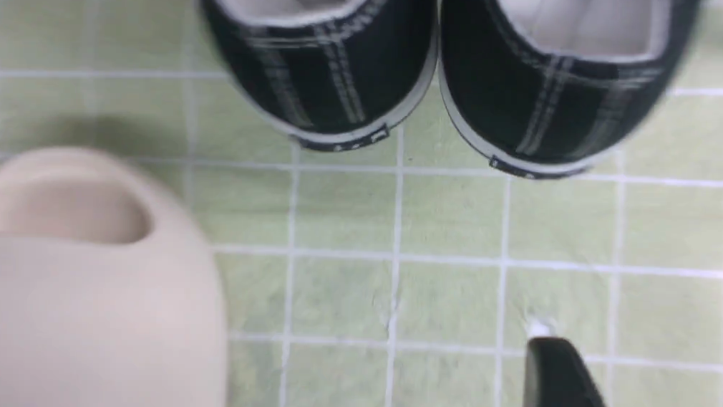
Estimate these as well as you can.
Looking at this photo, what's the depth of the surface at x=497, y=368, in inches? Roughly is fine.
approximately 11in
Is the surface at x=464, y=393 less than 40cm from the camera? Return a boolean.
true
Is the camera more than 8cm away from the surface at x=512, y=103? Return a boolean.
true
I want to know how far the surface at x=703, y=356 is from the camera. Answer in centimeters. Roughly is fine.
approximately 28cm
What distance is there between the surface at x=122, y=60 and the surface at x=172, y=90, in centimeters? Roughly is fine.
approximately 3cm
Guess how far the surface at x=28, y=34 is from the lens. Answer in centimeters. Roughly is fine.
approximately 33cm
